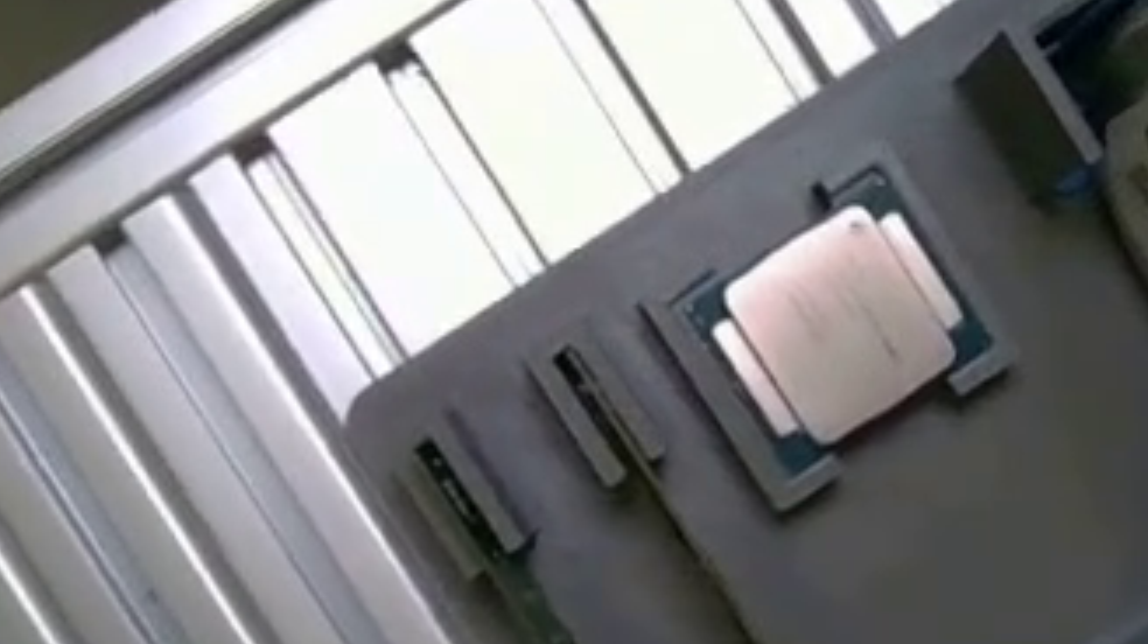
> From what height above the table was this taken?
0.327 m
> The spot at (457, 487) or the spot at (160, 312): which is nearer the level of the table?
the spot at (160, 312)
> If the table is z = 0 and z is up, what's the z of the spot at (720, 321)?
0.020 m
